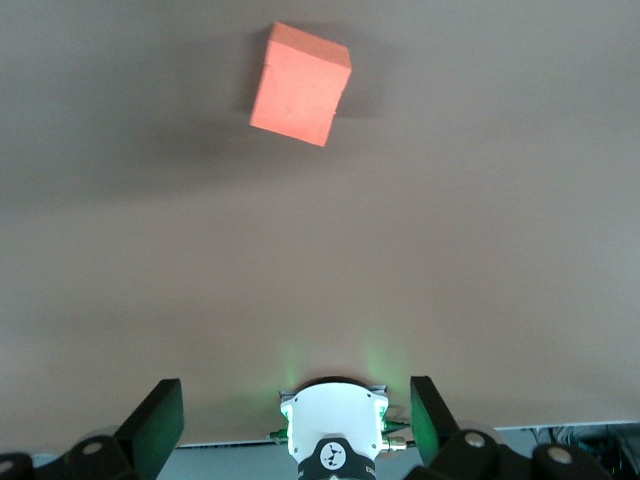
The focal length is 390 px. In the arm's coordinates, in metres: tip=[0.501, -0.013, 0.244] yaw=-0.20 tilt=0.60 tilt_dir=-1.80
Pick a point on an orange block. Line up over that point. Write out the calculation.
Orange block: at (298, 84)
Where the gripper would land: (311, 127)
Gap right in the picture ≈ -0.007 m
Gap up in the picture ≈ 0.058 m
Picture right, in the arm's axes = (cos(yaw), sin(yaw)) = (cos(-0.20), sin(-0.20)) = (0.980, -0.199)
Picture up, in the arm's axes = (-sin(yaw), cos(yaw)) = (0.199, 0.980)
Move = gap right × picture right + gap up × picture up = -0.007 × (0.980, -0.199) + 0.058 × (0.199, 0.980) = (0.005, 0.058) m
Target = tip + move = (0.501, -0.013) + (0.005, 0.058) = (0.506, 0.045) m
Length of the move = √(0.005² + 0.058²) = 0.058 m
Lined up before moving (within 0.02 m)? 0.058 ≥ 0.02, so no
